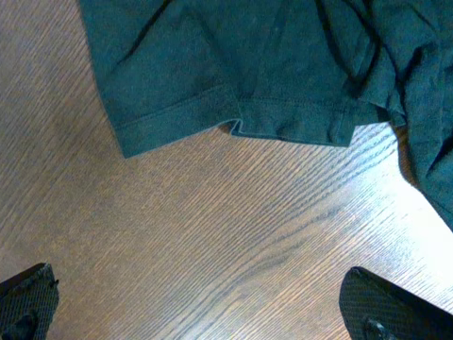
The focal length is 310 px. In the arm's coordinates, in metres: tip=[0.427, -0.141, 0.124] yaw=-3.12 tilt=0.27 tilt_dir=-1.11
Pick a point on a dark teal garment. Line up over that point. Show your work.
Dark teal garment: at (298, 70)
Going straight down, the gripper lands at: (219, 183)
Offset right in the picture ~ 0.050 m
Offset up in the picture ~ 0.078 m
Picture right, in the arm's axes = (cos(yaw), sin(yaw)) = (cos(-3.12), sin(-3.12)) = (-1.000, -0.022)
Picture up, in the arm's axes = (-sin(yaw), cos(yaw)) = (0.022, -1.000)
Move = offset right * picture right + offset up * picture up = 0.050 * (-1.000, -0.022) + 0.078 * (0.022, -1.000) = (-0.048, -0.079) m
Goal = tip + move = (0.427, -0.141) + (-0.048, -0.079) = (0.379, -0.220) m
Distance to move = sqrt((-0.048)**2 + (-0.079)**2) = 0.092 m
Already lined up (within 0.02 m)? 0.092 >= 0.02, so no
